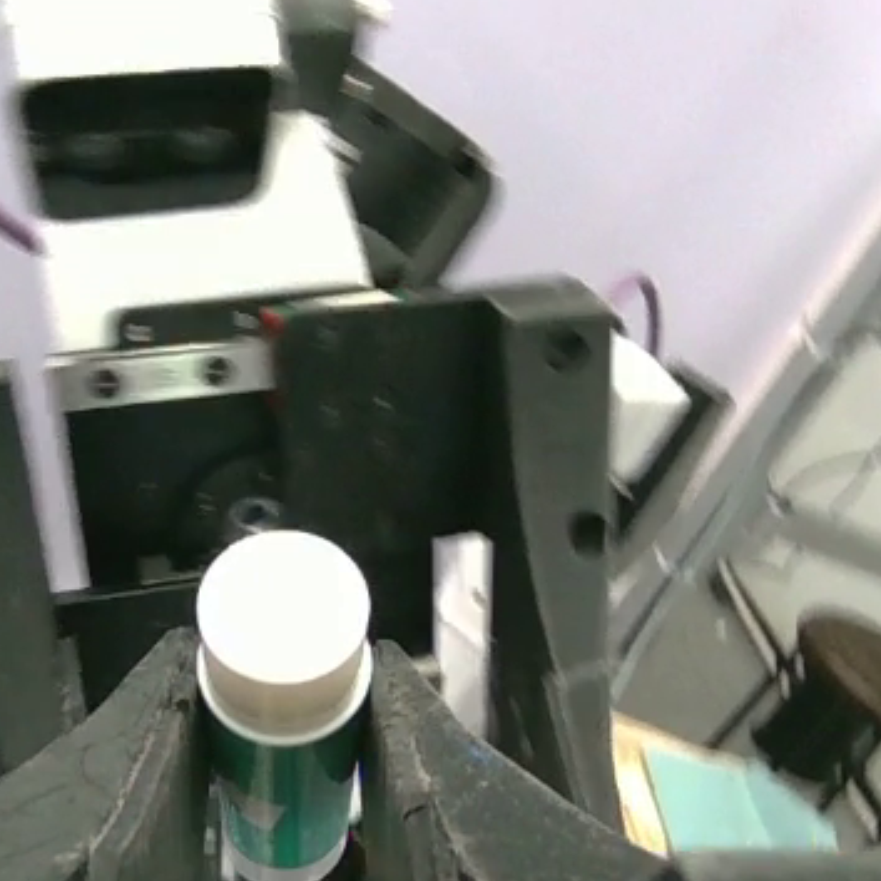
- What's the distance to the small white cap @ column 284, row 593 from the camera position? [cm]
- The camera is 11.0 cm from the small white cap @ column 284, row 593.
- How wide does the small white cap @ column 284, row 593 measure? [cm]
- Maybe 1.6 cm.
